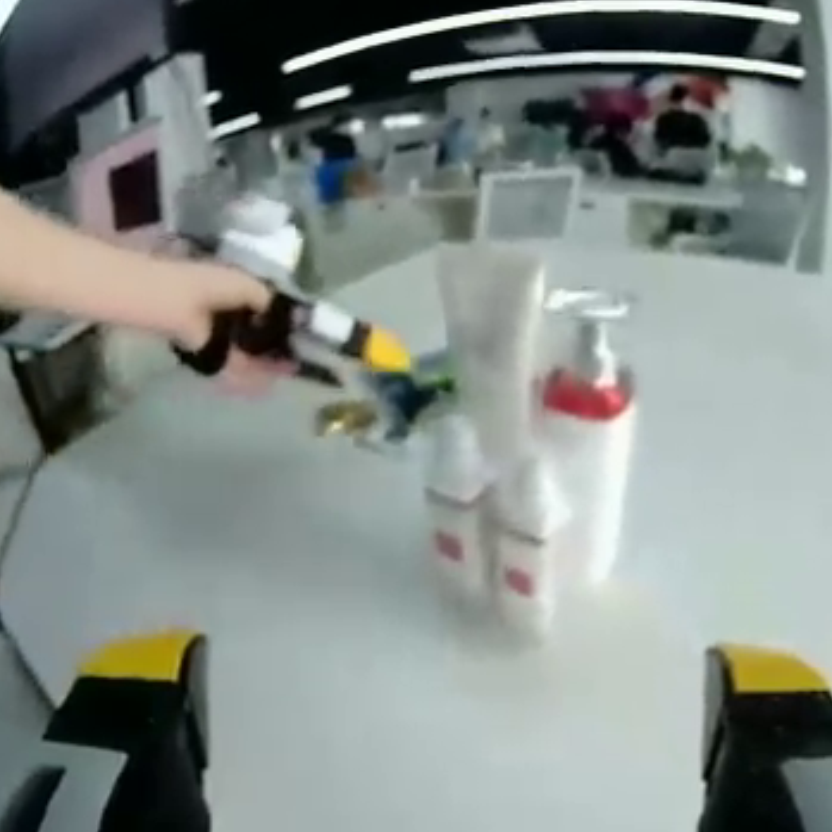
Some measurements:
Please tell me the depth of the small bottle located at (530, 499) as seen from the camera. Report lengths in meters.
approx. 0.200 meters
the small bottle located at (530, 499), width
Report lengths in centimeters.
approx. 2.7 centimeters
